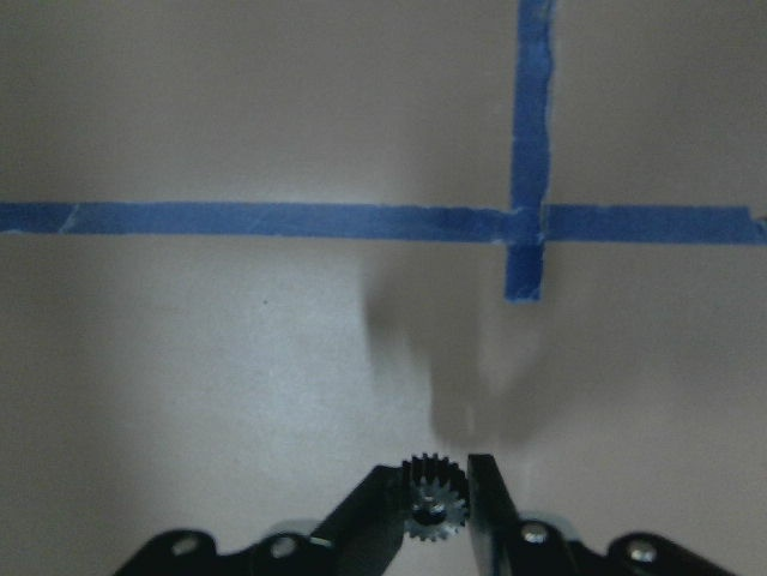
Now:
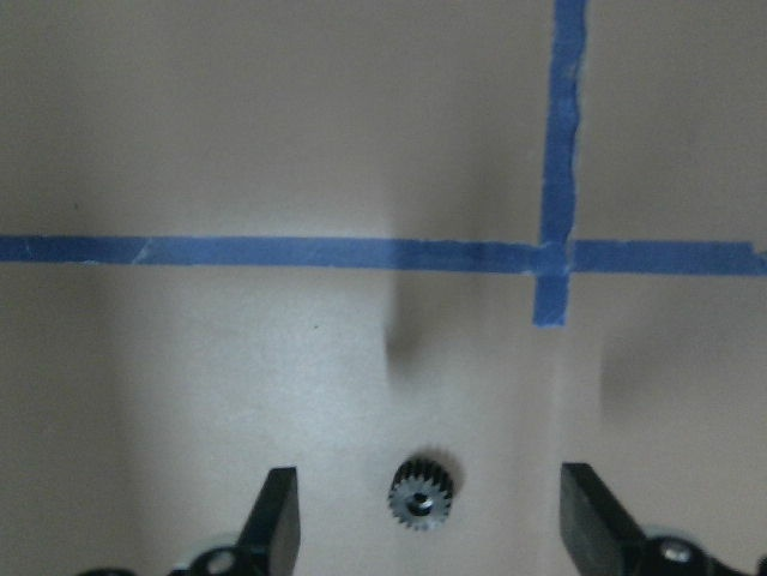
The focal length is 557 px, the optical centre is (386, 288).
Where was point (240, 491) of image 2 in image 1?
[191, 479]
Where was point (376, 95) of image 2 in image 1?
[324, 37]
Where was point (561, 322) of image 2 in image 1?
[535, 296]
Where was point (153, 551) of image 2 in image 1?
[104, 540]
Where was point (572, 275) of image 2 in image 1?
[547, 244]
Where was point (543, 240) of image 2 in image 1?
[514, 205]
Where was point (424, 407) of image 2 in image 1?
[386, 389]
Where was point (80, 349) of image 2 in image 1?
[11, 328]
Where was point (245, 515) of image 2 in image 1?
[198, 503]
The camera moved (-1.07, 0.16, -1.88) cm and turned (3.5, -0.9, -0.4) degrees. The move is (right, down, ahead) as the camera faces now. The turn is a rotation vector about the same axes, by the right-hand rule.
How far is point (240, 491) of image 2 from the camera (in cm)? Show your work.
Same point in image 1: (191, 479)
Lens distortion: small
Without the rotation = (191, 479) rotated by (-3.5, 0.9, 0.4) degrees = (195, 515)
Shift in x = 195 − 240 = -45 px
Pixels from centre = 195 − 386 = -191 px
Depth = (focal length × move right − pixels from centre × move ahead) ÷ shift = (557 × (-1.07) − (-191) × (-1.88)) ÷ (-45) = (-595.99 − 359.08) ÷ (-45) = -955.07 ÷ (-45) = 21.2 cm
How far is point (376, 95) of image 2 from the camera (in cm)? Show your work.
Same point in image 1: (324, 37)
Lens distortion: small
Without the rotation = (324, 37) rotated by (-3.5, 0.9, 0.4) degrees = (336, 77)
Shift in x = 336 − 376 = -40 px
Pixels from centre = 336 − 386 = -50 px
Depth = (focal length × move right − pixels from centre × move ahead) ÷ shift = (557 × (-1.07) − (-50) × (-1.88)) ÷ (-40) = (-595.99 − 94) ÷ (-40) = -689.99 ÷ (-40) = 17.2 cm
